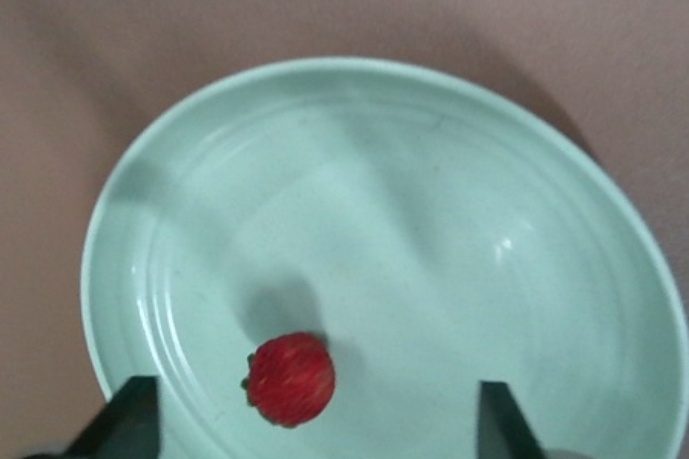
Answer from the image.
What's the spacing between the jaw tips and the mint-green plate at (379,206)?
Answer:
6.9 centimeters
What's the spacing between the jaw tips and the small red strawberry?
Answer:
3.9 centimeters
